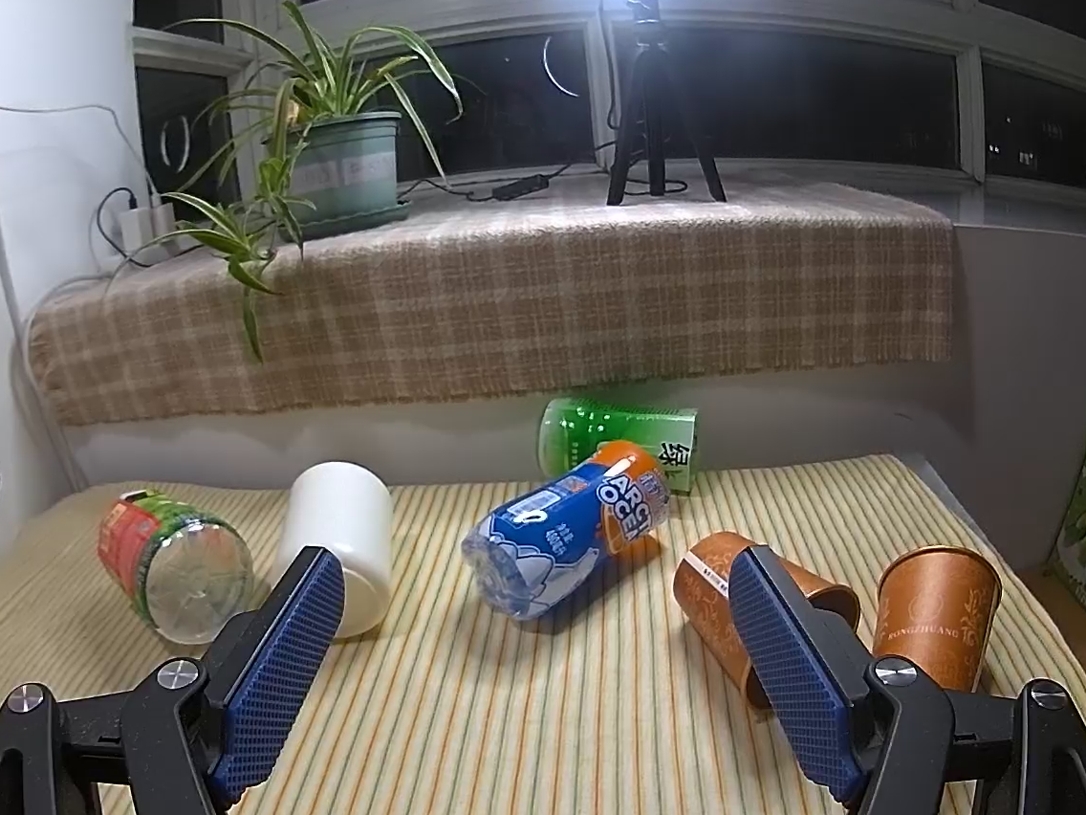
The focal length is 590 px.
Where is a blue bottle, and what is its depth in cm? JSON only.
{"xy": [566, 533], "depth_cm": 31.4}
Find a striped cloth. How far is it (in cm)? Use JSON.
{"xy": [549, 764], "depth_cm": 23.4}
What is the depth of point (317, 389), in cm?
48.2
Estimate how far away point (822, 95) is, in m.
1.03
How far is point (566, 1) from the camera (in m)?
0.95
